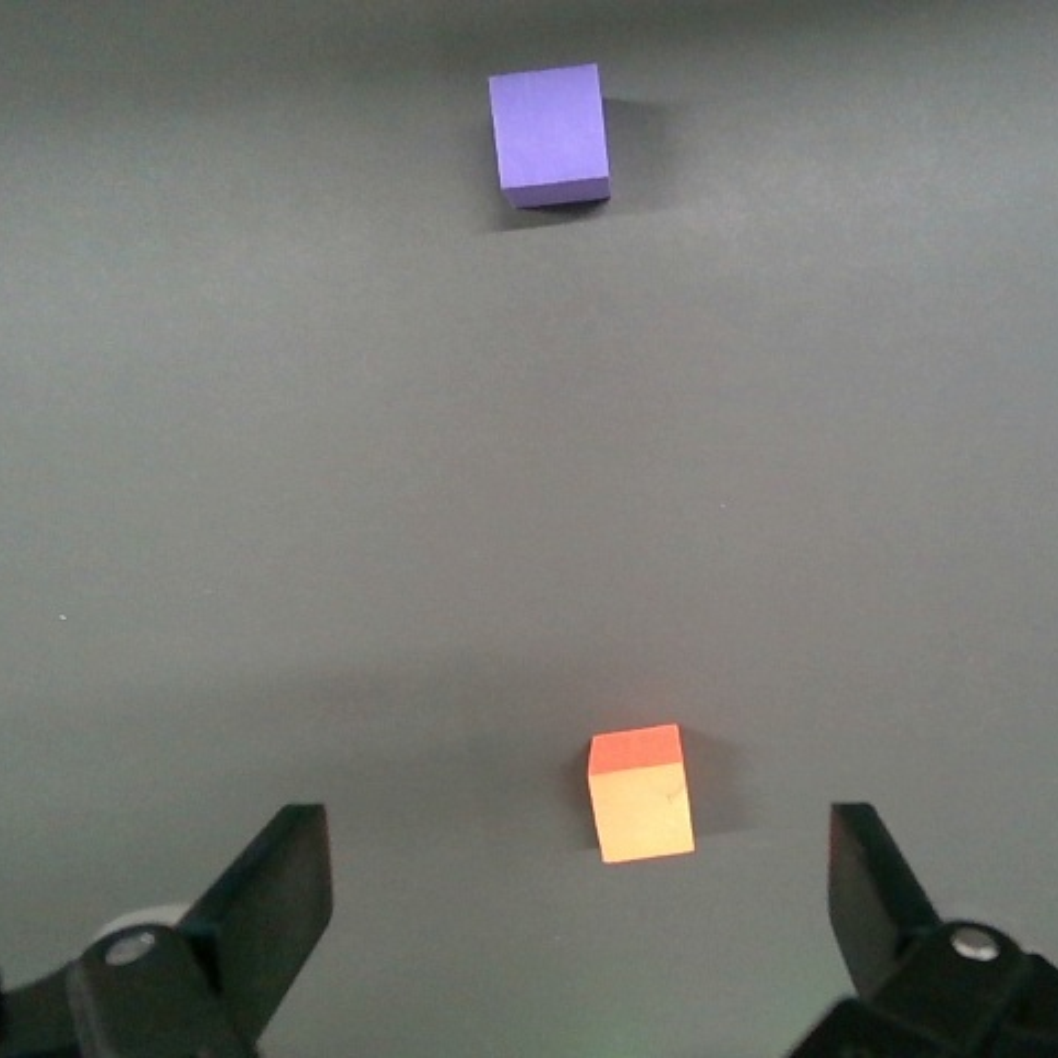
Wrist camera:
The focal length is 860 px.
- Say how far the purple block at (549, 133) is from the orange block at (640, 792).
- 400 millimetres
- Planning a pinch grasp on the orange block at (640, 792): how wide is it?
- 64 millimetres
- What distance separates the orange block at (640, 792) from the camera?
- 546 millimetres
